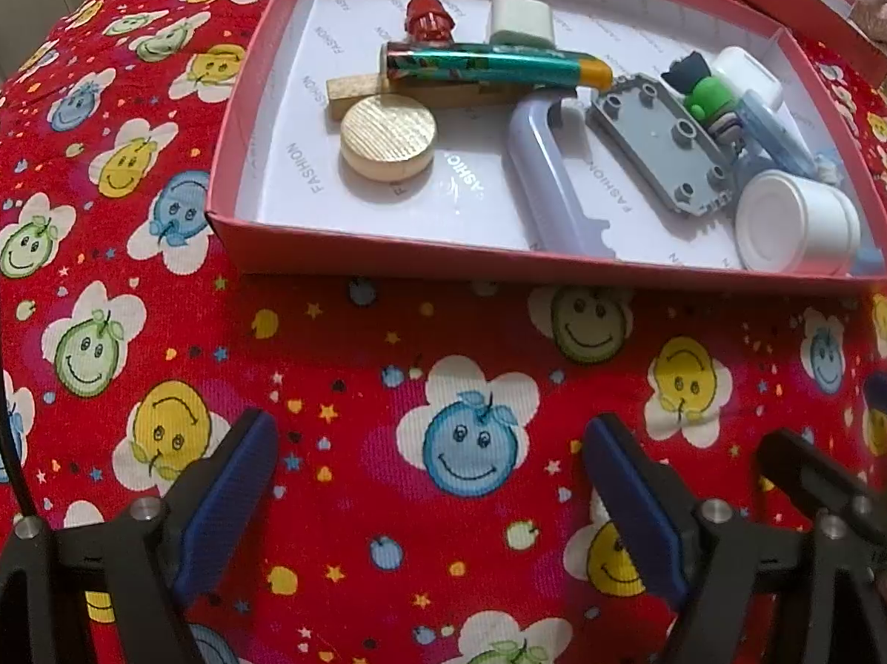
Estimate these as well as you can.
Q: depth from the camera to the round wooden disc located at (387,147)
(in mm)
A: approx. 133 mm
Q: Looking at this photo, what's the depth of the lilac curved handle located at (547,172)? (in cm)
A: approx. 12.9 cm
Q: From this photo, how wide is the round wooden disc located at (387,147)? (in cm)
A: approx. 3.0 cm
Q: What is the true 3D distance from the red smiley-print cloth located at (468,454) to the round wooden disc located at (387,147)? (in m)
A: approx. 0.092 m
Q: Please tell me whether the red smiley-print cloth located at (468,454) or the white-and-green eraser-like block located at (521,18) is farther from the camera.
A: the white-and-green eraser-like block
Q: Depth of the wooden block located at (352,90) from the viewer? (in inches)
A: approx. 5.6 in
